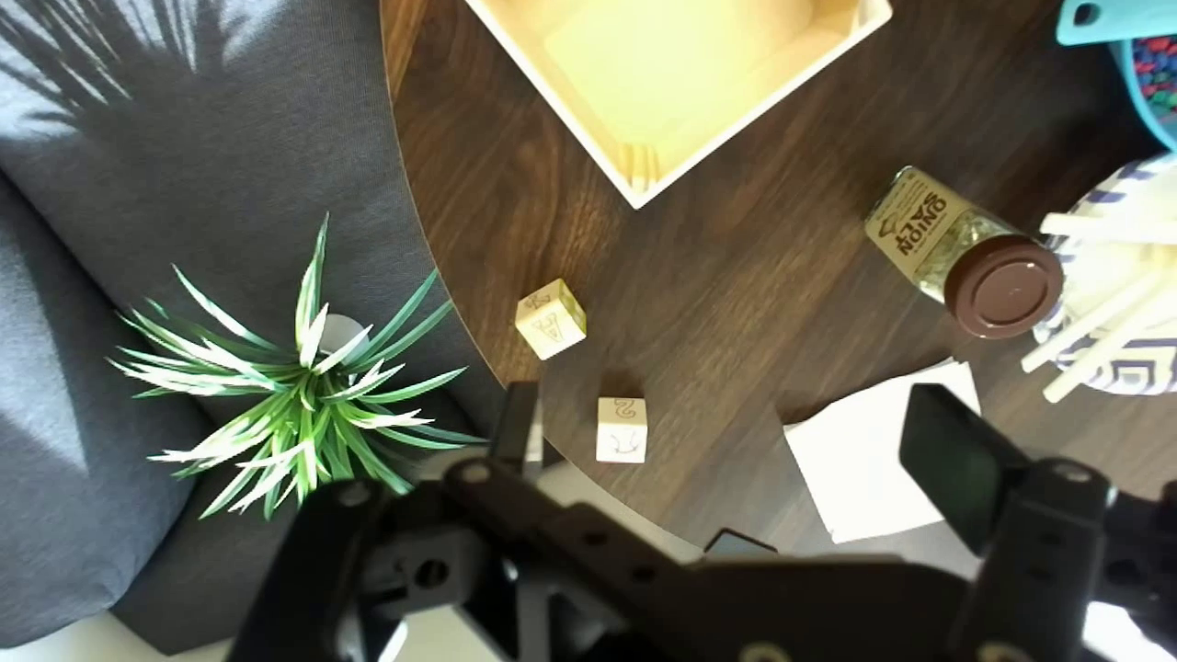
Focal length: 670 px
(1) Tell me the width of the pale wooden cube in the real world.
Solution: 31 millimeters.
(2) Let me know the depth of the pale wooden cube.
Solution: 416 millimeters.
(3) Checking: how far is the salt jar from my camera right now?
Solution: 300 millimeters.
